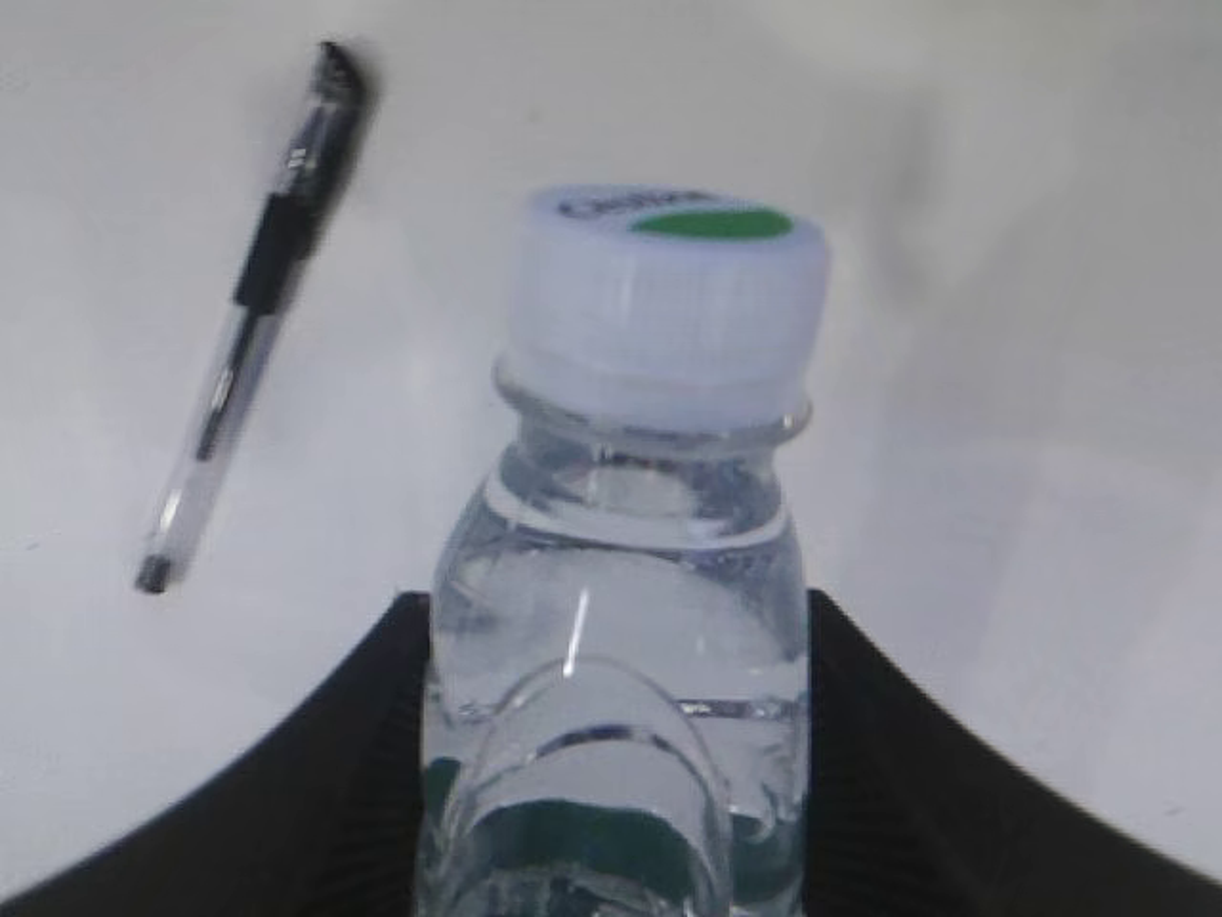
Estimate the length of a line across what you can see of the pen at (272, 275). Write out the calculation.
Real size ≈ 14.6 cm
Edges: (161, 591), (350, 58)
Size in pixels = sqrt((350 - 161)^2 + (591 - 58)^2) = 566 px
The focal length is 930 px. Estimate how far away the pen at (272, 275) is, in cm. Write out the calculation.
Depth = focal length * real size / size in pixels = 930 * 14.6 / 566 = 24.0 cm
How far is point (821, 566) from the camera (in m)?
0.240
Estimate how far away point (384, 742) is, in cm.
8.6
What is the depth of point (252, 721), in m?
0.260
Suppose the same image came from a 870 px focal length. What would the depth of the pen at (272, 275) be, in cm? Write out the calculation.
Depth = focal length * real size / size in pixels = 870 * 14.6 / 566 = 22.4 cm
